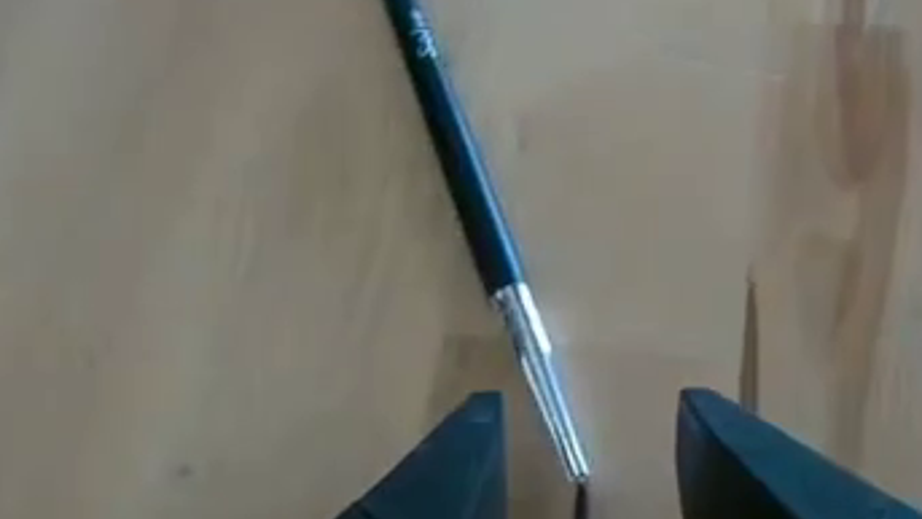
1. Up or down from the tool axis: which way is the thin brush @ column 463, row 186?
up
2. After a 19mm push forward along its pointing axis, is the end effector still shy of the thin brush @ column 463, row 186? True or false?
true
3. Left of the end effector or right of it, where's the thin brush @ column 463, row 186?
left
